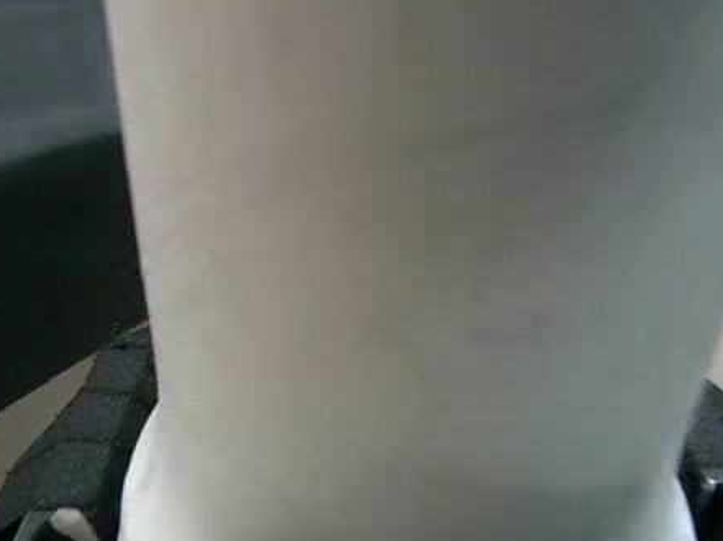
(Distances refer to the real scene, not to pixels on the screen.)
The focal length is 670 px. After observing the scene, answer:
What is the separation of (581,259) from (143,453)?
0.046 metres

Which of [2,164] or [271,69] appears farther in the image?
[2,164]

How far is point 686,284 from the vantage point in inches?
2.16

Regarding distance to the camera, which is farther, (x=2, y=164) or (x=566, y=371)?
(x=2, y=164)

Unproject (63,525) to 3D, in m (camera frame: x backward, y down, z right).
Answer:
(-0.060, 0.024, -0.028)

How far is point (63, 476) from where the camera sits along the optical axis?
6.3 cm

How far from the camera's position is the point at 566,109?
0.043 metres

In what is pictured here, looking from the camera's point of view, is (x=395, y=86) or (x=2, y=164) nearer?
(x=395, y=86)

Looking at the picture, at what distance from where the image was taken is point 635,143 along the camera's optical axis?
0.149ft

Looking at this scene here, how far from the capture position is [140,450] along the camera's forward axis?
67 mm

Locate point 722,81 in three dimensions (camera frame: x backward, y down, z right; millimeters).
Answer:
(-45, -13, 24)

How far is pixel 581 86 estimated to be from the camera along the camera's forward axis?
4.2 cm

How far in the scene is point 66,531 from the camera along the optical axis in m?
0.060

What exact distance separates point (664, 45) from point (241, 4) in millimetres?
27

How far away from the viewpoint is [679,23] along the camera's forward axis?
42 mm

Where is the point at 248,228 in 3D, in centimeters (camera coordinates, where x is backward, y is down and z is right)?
(-4.8, -0.3, -0.8)

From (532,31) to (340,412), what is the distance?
31 mm

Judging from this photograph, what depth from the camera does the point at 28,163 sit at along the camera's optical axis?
0.188 meters

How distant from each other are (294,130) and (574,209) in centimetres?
2.0
